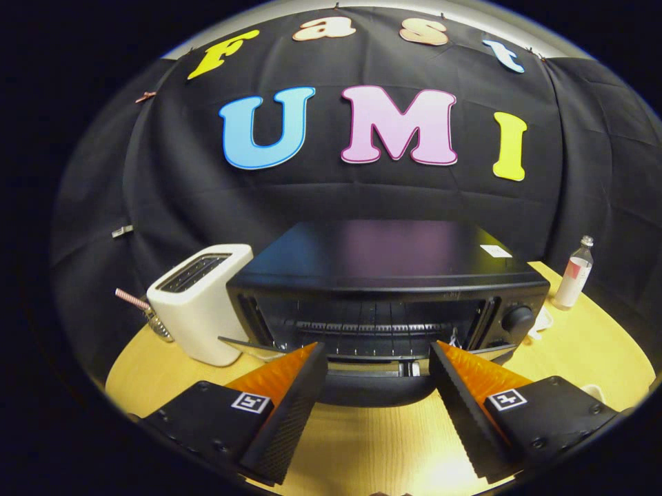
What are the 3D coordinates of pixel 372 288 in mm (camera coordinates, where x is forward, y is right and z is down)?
(179, 33, 38)

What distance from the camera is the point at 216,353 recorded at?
274 mm

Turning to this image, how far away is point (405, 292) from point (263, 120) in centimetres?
71.2

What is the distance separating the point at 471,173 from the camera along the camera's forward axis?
1.956ft

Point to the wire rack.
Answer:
[369,328]

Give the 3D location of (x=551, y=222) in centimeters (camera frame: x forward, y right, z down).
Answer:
(62.1, 93.0, -14.5)

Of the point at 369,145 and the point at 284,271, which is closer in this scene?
the point at 284,271

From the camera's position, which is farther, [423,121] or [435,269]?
[423,121]

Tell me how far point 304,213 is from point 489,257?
1.842 ft

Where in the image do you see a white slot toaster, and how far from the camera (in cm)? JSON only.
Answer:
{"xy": [201, 303], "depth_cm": 24.9}

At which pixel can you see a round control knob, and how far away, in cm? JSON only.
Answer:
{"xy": [516, 318], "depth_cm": 15.5}

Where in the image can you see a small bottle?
(574, 276)

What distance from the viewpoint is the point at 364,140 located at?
59.3 centimetres

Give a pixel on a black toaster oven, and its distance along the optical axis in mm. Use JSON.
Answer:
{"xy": [383, 262], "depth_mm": 221}

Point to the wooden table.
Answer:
[369,441]

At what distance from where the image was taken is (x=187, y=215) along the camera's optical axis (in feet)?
2.296

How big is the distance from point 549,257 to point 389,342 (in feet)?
3.244

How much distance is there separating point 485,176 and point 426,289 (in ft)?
2.252

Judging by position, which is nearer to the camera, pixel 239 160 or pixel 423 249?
pixel 423 249

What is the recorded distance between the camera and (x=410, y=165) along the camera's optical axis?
24.02 inches

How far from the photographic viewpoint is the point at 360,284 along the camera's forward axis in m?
0.185

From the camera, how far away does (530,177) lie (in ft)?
1.862

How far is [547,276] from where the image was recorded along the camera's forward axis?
1.345 feet
